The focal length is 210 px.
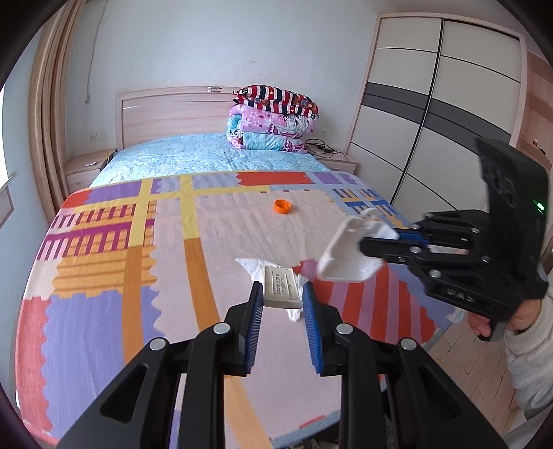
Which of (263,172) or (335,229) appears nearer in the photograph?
(335,229)

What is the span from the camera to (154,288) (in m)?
0.212

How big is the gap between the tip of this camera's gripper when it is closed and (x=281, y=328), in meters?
0.105

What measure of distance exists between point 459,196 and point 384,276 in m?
1.590

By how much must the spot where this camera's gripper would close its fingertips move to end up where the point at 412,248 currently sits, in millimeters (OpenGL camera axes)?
(99, 26, -9)

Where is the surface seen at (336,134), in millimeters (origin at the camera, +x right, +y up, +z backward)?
(601, 1137, -2123)

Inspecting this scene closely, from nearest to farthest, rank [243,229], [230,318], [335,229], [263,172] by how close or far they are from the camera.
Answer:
[230,318] < [243,229] < [335,229] < [263,172]

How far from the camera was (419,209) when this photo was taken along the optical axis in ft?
5.276

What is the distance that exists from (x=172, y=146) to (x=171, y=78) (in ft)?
2.100

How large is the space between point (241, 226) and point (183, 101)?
1.712 meters

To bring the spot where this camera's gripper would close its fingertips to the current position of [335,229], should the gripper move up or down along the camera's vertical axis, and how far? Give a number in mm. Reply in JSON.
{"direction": "up", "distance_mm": 47}

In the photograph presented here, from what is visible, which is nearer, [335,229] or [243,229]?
[243,229]

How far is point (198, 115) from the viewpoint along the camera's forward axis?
1.511 meters

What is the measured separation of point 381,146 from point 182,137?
1887mm

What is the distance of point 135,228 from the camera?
10.73 inches

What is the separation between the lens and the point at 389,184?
73.21 inches

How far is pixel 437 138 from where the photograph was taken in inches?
50.68

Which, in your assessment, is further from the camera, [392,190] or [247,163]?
[392,190]

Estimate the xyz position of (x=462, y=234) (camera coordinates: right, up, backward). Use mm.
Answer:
(158, 2, -136)

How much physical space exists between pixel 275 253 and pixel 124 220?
25.8cm

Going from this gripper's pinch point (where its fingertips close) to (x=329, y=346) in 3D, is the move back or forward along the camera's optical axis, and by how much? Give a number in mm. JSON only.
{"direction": "back", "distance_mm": 58}

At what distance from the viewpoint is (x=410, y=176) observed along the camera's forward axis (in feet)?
5.371

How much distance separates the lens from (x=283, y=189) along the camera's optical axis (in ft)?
1.452

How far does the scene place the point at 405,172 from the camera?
1667mm

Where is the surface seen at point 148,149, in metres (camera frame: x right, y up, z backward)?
(-1.035, 0.671, -1.289)

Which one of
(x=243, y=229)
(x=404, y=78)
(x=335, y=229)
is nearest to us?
(x=243, y=229)

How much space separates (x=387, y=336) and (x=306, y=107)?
5.410 feet
